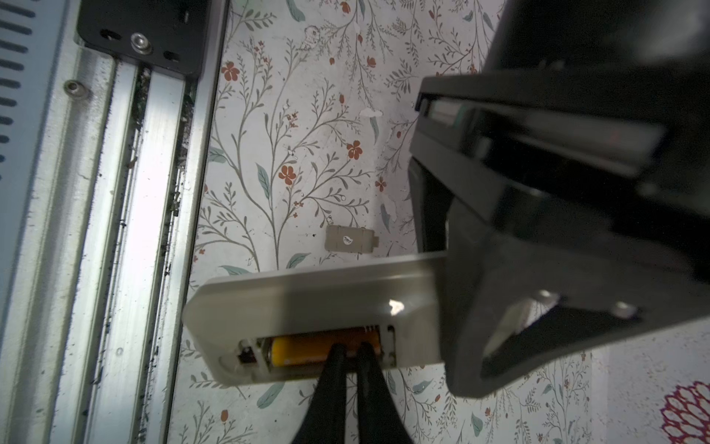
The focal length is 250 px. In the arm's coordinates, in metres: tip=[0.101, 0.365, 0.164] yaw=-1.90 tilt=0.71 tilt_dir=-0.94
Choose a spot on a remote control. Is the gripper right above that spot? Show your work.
Remote control: pixel (315, 300)
Spot straight below the gripper: (349, 357)
Offset right in the image ~ -0.017 m
Offset up in the image ~ 0.023 m
Image right, in the arm's axes = (cos(yaw), sin(yaw)) = (cos(-1.90), sin(-1.90)) = (-0.323, -0.946)
Image up, in the arm's axes = (-sin(yaw), cos(yaw)) = (0.946, -0.323)
Move = offset right * image right + offset up * image up = -0.017 * (-0.323, -0.946) + 0.023 * (0.946, -0.323) = (0.027, 0.009) m
New position = tip + move = (0.101, 0.365) + (0.027, 0.009) = (0.128, 0.374) m
Distance to move = sqrt(0.027**2 + 0.009**2) = 0.028 m
Lined up (within 0.02 m)? 0.028 >= 0.02, so no
